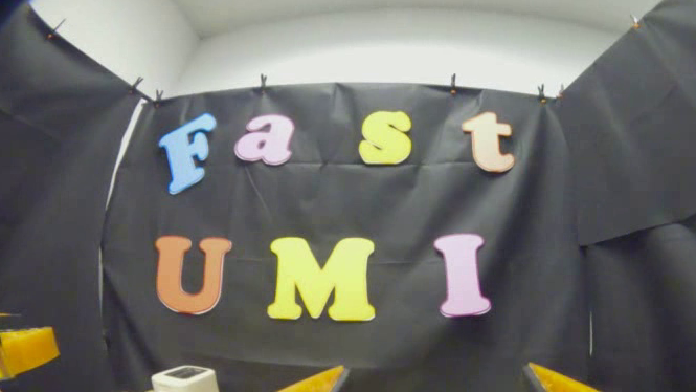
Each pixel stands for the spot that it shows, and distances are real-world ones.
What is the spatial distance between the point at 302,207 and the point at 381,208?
0.933 feet

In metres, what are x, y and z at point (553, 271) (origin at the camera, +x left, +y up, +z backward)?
(-0.673, -0.276, -0.938)

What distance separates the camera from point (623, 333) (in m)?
0.639

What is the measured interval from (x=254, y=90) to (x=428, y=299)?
1.295 meters

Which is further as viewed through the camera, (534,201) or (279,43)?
(279,43)

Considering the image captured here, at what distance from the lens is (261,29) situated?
2.700m

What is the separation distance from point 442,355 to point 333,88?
1299 mm

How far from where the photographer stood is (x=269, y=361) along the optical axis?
0.998m

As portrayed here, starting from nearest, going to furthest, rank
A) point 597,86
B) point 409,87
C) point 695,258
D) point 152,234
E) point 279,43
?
1. point 695,258
2. point 597,86
3. point 152,234
4. point 409,87
5. point 279,43

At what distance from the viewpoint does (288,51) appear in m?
2.409

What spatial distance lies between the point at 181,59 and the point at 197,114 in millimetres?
1794

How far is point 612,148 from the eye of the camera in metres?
0.819

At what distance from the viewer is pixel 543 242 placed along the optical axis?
99.2cm

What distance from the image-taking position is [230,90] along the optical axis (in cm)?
153.0

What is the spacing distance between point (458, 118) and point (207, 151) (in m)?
1.072

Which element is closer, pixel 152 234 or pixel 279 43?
pixel 152 234

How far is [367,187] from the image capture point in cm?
122.7

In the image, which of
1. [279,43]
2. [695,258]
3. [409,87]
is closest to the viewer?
[695,258]

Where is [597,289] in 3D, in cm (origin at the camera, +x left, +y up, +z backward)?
(-77.8, -32.3, -81.1)

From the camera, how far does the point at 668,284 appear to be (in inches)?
20.24

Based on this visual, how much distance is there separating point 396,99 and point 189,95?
1.064 m

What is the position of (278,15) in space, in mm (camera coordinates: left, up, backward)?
(772, 1933, -2712)
